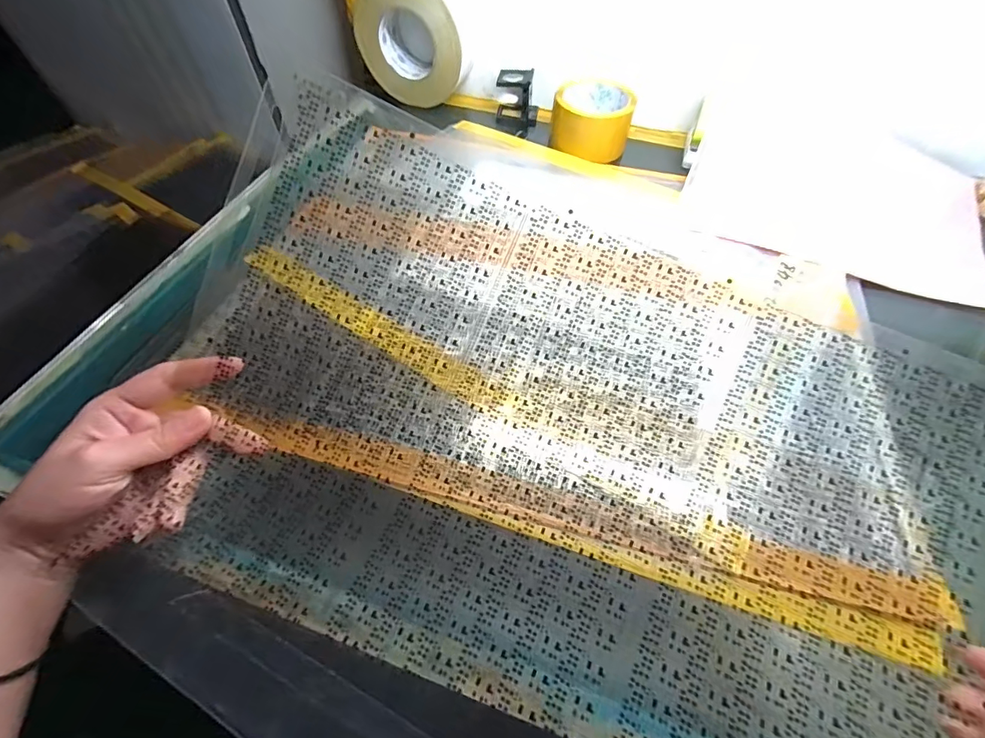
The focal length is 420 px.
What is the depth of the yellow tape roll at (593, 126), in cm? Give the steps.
Endpoints: (551, 119), (632, 119)
True size ≈ 10.0 cm
Size in the image = 632 - 551 = 81 px
Distance from the camera = focal length * true size / size in the image = 420 * 10.0 / 81 = 51.9 cm
